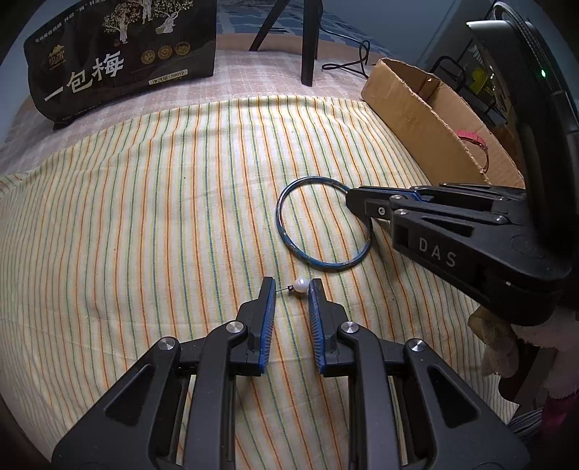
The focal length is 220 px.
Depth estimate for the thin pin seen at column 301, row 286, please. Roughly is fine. 0.13 m.
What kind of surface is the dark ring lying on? It is lying on a pale cloth with thin green and orange stripes.
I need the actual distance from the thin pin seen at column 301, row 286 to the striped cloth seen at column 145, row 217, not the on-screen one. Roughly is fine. About 0.11 m.
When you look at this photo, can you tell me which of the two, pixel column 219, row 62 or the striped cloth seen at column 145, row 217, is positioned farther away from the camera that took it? The more distant is pixel column 219, row 62.
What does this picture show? A black two-fingered gripper closes in on a tiny shiny item on a striped cloth, with a dark ring behind it, a second black device marked PASI on the right, and a cardboard box and a black bag in the background.
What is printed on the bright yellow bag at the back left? The bag is black, with white Chinese characters and tree drawings.
